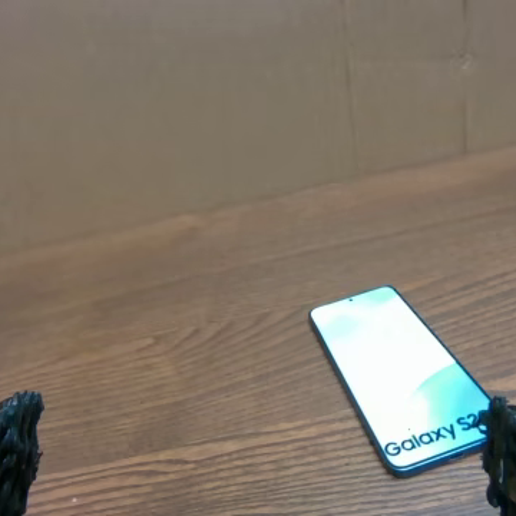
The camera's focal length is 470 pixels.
Input: What lateral correction lines the TCP up with the phone? Tell me briefly.
Output: Estimate: 9.3 cm right.
Input: What forward advance puts the fingertips level with the phone? Tell me briefly.
Output: 14.8 cm ahead.
